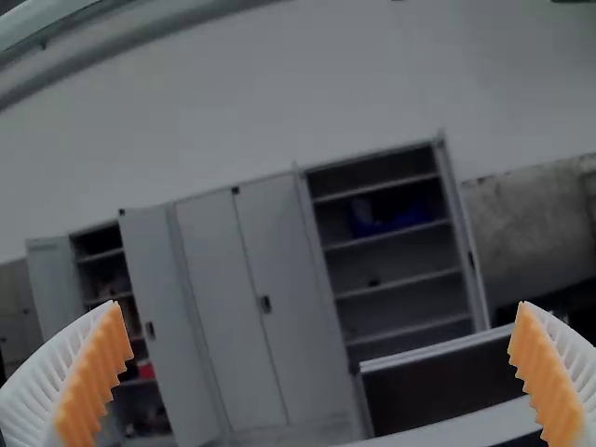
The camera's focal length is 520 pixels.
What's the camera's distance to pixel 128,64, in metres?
4.15m
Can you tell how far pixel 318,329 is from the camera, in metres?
3.68m
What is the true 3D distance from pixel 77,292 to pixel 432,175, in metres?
3.06m
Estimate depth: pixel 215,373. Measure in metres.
3.75m
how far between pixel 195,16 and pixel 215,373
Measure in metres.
3.08m
